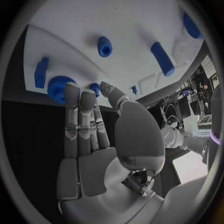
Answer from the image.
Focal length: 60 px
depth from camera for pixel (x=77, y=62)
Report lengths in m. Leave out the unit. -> 0.071
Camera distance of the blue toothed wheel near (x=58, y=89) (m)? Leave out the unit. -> 0.083
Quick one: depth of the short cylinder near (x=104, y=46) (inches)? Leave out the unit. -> 1.8
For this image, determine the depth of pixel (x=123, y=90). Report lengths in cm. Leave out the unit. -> 18.5
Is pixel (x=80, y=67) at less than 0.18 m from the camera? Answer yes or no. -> yes
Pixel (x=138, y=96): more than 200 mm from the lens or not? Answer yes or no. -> yes
